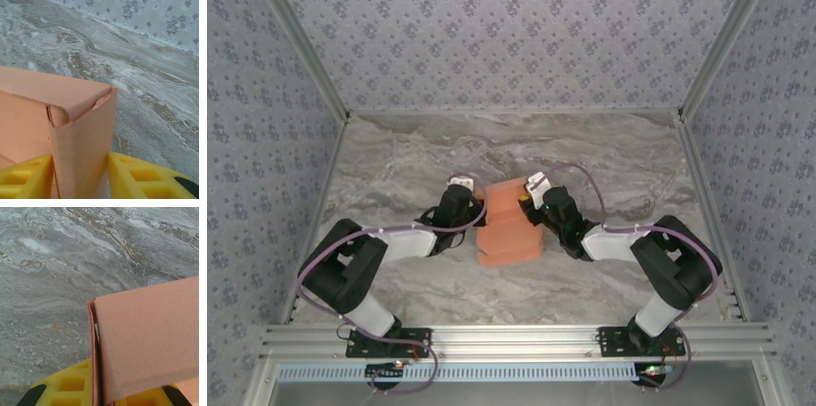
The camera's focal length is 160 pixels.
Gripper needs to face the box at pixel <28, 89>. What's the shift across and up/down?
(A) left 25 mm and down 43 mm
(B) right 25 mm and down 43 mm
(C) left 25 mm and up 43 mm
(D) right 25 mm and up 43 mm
C
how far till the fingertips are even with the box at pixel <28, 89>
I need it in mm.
5 mm
